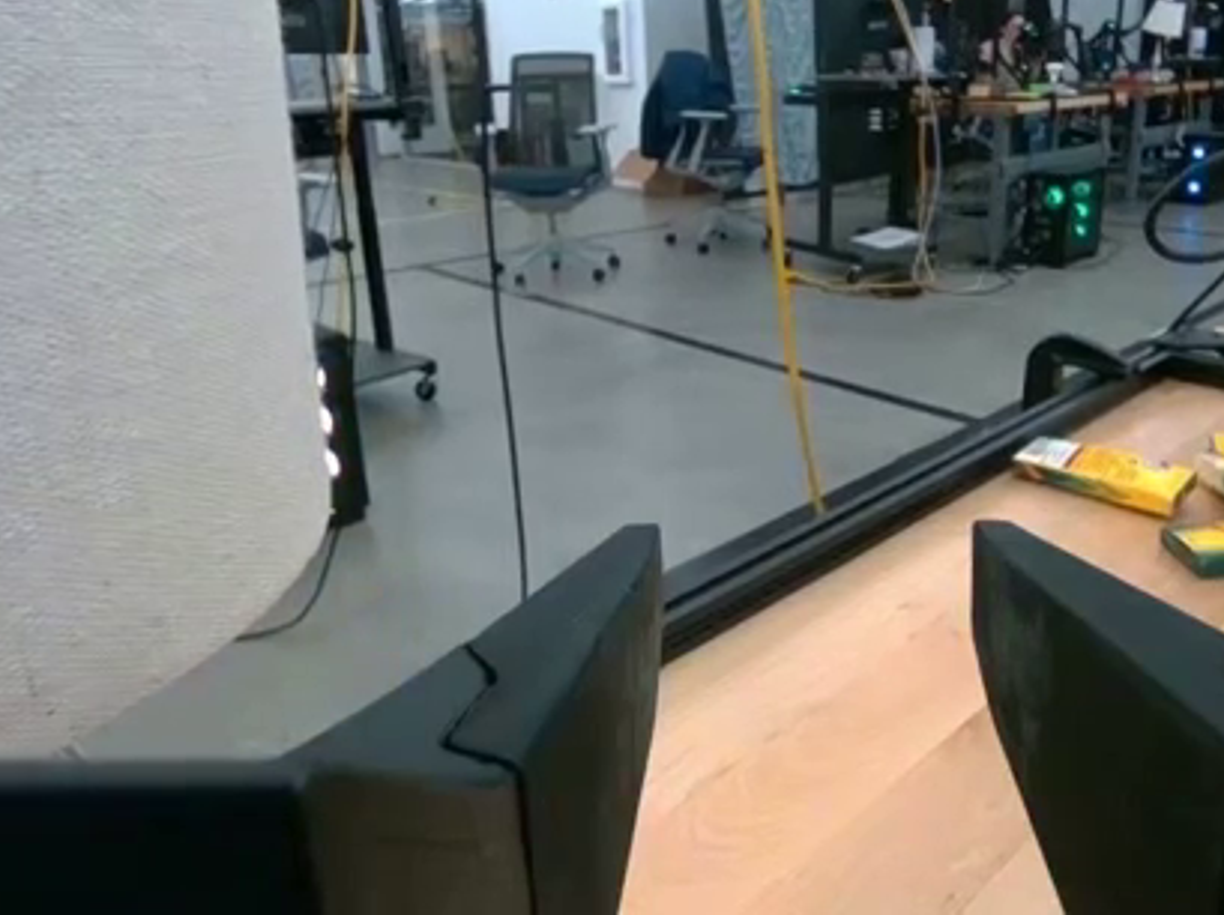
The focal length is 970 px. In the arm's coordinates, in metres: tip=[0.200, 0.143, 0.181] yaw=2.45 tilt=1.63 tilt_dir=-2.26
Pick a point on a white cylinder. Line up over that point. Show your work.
White cylinder: at (7, 288)
Spot straight below the gripper: below the image
Gap right in the image ≈ -0.102 m
Gap up in the image ≈ 0.023 m
Image right, in the arm's axes = (cos(yaw), sin(yaw)) = (cos(2.45), sin(2.45)) = (-0.770, 0.638)
Image up, in the arm's axes = (-sin(yaw), cos(yaw)) = (-0.638, -0.770)
Move = gap right · image right + gap up · image up = -0.102 · (-0.770, 0.638) + 0.023 · (-0.638, -0.770) = (0.064, -0.083) m
New position = tip + move = (0.200, 0.143) + (0.064, -0.083) = (0.264, 0.060) m
Length of the move = √(0.064² + (-0.083)²) = 0.105 m
Lined up before the move (within 0.02 m)? 0.105 ≥ 0.02, so no
